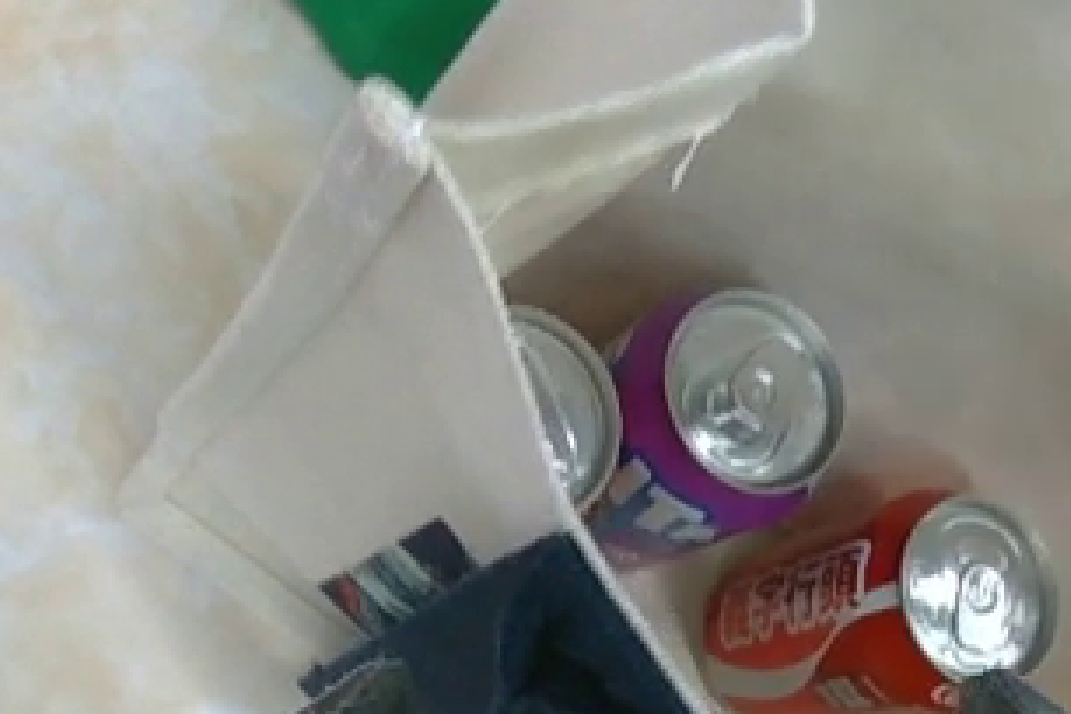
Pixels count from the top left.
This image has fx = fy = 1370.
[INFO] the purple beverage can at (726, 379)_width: 59 millimeters
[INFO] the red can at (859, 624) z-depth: 375 millimeters
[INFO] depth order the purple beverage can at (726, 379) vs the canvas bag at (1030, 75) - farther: The purple beverage can
